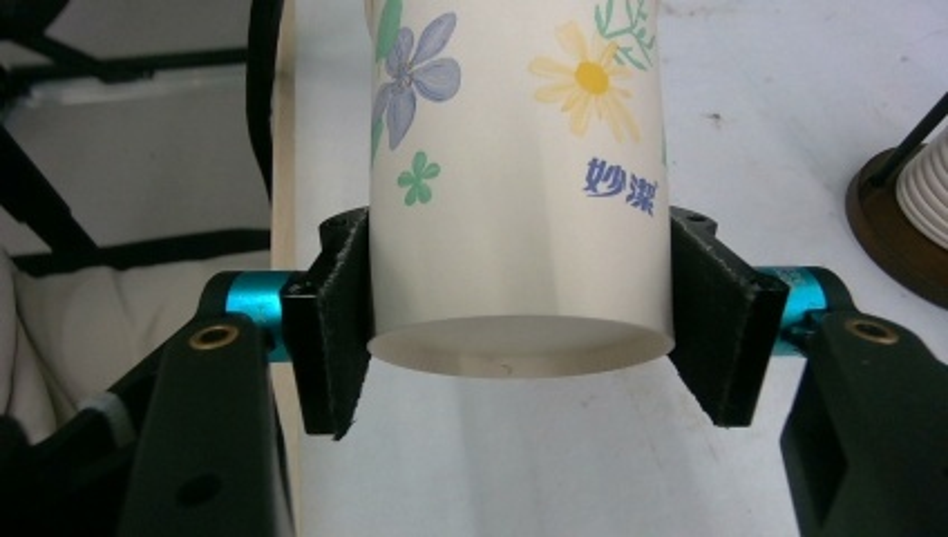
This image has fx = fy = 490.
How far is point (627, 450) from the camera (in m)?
0.20
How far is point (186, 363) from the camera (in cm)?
6.6
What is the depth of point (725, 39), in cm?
34.7
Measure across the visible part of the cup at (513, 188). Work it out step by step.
Physical size ~ 5.6 cm
Edges: (371, 189), (666, 187)
Apparent size = sqrt((666 - 371)**2 + (189 - 187)**2) = 295 px
